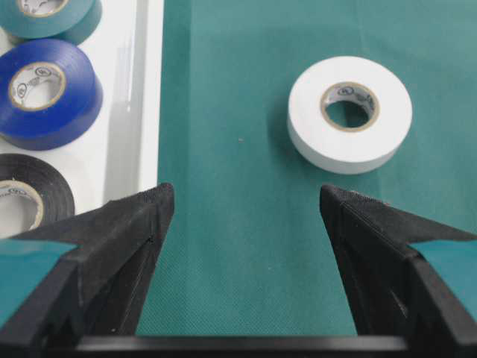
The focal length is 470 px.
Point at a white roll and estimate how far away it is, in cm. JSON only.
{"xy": [340, 149], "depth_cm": 28.3}
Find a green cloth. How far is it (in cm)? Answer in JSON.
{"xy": [247, 266], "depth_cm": 27.6}
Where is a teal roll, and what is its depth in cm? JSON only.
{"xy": [68, 20], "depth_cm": 33.0}
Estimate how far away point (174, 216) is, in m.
0.29
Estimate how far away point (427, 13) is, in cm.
34.5
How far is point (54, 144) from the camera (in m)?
0.30
